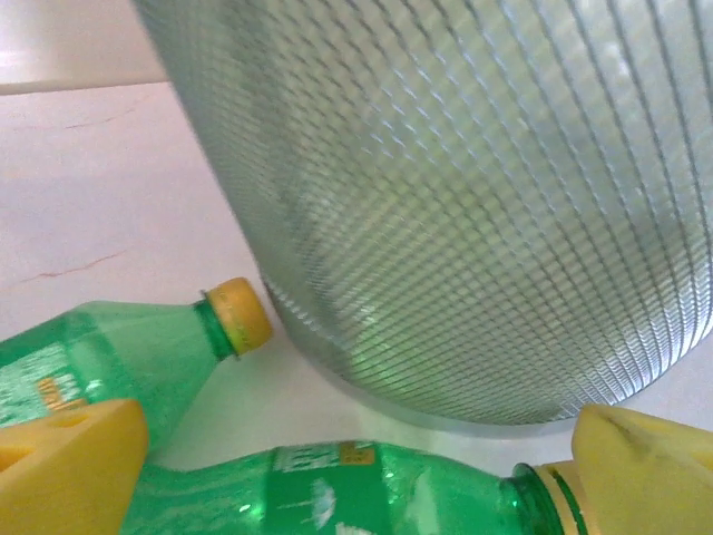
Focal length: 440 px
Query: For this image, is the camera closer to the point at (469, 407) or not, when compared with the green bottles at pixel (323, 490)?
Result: no
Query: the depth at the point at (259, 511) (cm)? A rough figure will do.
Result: I'd say 11 cm.
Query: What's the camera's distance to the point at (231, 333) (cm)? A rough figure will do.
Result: I'd estimate 17 cm.
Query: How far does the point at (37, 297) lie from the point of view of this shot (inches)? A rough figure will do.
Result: Approximately 9 in.
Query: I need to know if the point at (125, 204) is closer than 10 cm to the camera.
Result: no
